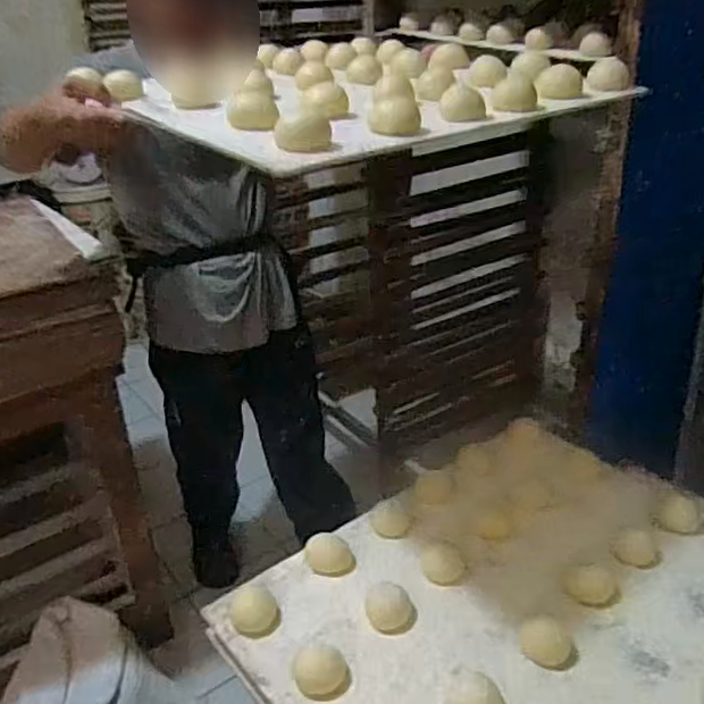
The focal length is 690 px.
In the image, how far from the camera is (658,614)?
75.7 centimetres

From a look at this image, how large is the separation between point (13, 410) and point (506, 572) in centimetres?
99.2

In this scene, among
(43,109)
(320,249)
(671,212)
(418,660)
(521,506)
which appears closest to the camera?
(418,660)

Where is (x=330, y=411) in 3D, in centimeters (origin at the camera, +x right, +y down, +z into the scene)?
(-7.0, 19.9, 230.7)

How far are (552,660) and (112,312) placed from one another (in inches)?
39.34

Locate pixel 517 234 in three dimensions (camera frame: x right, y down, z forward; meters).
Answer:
(0.491, -0.350, 2.054)

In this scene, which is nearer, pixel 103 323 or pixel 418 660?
pixel 418 660

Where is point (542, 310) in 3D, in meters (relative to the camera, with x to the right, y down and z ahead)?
(0.570, -0.124, 2.070)

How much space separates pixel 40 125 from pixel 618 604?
87.4 cm

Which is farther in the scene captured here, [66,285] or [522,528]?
[66,285]

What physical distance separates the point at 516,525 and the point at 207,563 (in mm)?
1180

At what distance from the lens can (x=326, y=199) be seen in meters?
2.887

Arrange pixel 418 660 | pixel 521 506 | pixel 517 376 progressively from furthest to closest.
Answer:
pixel 517 376
pixel 521 506
pixel 418 660

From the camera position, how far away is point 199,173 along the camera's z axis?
4.501 feet

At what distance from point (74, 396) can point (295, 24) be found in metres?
0.903

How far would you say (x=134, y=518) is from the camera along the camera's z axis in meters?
1.591

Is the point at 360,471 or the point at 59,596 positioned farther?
the point at 360,471

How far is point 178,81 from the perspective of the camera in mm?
981

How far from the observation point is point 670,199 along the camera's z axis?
1.446 metres

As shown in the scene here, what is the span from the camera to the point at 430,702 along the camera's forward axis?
67.7cm

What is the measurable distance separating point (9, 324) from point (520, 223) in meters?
1.415

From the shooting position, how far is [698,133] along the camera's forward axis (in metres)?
1.383

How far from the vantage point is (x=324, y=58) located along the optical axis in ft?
3.492
